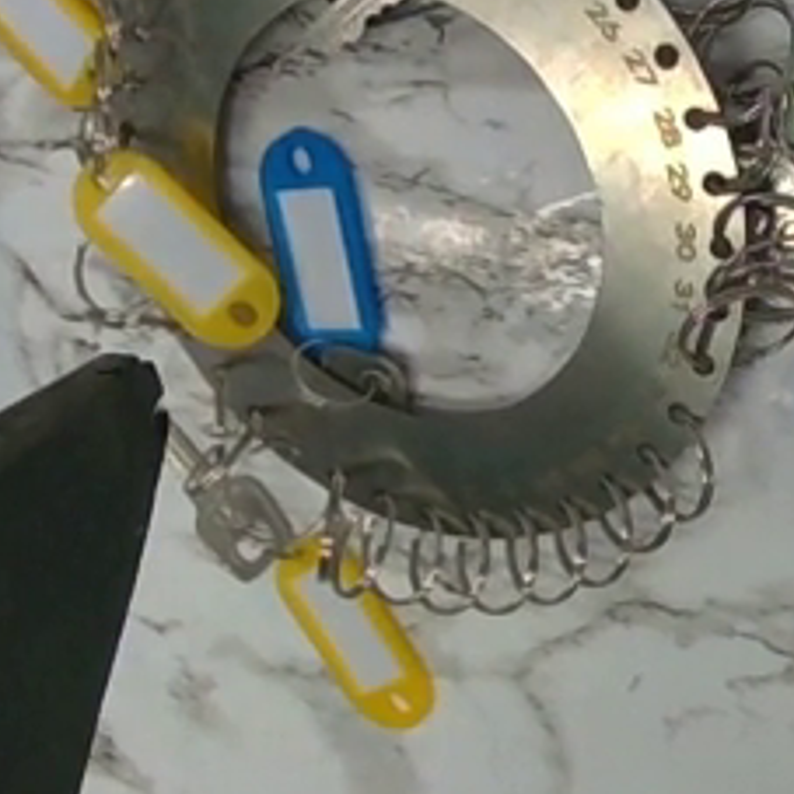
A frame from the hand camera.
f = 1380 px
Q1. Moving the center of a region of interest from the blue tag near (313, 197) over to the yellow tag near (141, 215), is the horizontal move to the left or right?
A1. Left.

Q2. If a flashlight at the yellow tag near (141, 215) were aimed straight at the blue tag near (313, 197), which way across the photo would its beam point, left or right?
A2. Right.

